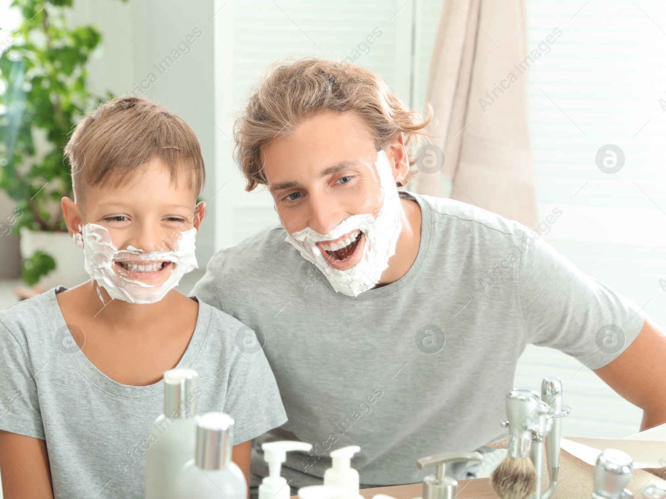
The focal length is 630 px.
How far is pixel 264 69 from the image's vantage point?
3.46ft

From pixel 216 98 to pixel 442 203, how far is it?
2.67 feet

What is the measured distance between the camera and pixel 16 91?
2.10m

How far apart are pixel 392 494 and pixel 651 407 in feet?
1.30

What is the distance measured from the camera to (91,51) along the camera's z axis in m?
2.01

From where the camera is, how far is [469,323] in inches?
35.3

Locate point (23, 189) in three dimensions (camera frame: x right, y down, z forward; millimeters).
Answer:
(-1140, -222, 2316)

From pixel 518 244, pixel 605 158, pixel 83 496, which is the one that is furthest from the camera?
pixel 605 158

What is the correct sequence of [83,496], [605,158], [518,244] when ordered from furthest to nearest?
[605,158]
[518,244]
[83,496]

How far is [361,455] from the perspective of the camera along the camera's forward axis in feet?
3.03

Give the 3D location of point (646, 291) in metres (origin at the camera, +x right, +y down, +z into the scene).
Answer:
(0.73, 0.10, 1.44)

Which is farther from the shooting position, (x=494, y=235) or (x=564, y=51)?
(x=564, y=51)

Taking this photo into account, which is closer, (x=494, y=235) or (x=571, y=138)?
(x=494, y=235)

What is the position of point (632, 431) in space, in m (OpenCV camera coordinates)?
(0.72, 0.44, 1.50)

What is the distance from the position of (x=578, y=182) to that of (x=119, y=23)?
5.23ft

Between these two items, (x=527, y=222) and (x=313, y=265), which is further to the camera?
(x=527, y=222)

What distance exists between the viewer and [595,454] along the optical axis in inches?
26.2

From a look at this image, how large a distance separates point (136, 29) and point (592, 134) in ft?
4.92

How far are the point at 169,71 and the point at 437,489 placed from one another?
5.77 feet

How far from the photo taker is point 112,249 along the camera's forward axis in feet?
2.47

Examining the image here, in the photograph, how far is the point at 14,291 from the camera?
271 cm

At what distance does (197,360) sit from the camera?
80 centimetres

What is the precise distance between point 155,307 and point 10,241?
2436 mm
